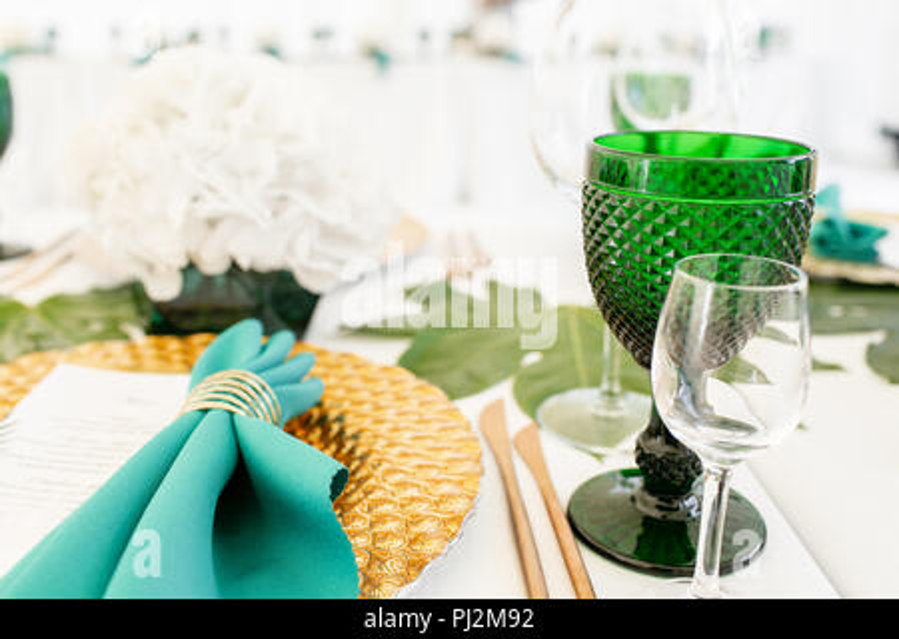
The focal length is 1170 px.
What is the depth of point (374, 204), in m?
0.68
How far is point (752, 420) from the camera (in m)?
0.44
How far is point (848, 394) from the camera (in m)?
0.64
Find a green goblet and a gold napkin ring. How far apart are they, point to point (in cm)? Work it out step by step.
Green goblet: pixel (630, 296), depth ≈ 49.8 cm
Gold napkin ring: pixel (236, 396), depth ≈ 53.0 cm
Difference in the image plane ≈ 17.8 cm
Depth difference = 53.0 - 49.8 = 3.2 cm
Distance = sqrt(difference in the image plane^2 + depth difference^2) = sqrt(17.8^2 + 3.2^2) = 18.1 cm
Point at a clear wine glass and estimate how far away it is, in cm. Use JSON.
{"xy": [728, 378], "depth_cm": 44.6}
